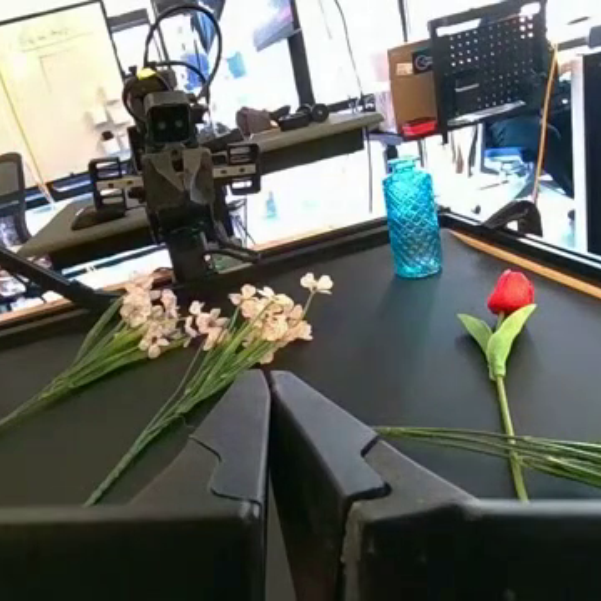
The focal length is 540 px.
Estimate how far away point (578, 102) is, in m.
2.185
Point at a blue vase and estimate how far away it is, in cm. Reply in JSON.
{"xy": [408, 182], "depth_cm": 59.3}
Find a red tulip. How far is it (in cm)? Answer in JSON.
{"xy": [511, 294], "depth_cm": 46.6}
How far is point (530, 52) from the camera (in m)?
2.223
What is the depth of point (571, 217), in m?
2.842
